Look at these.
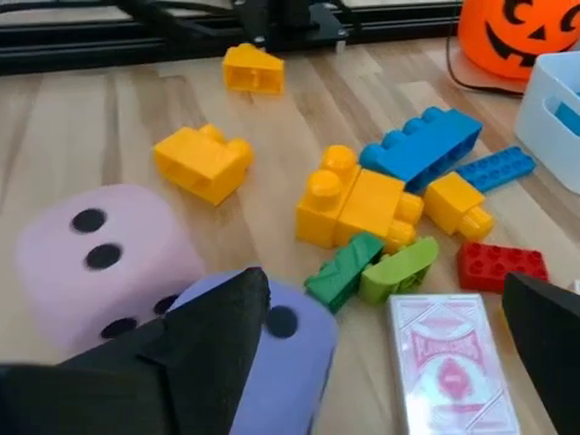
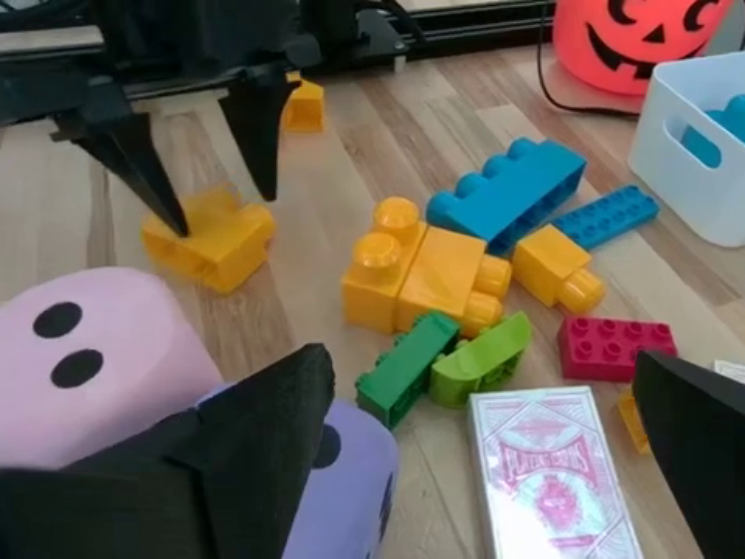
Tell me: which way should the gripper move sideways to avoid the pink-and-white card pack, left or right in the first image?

left

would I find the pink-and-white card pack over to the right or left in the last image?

right

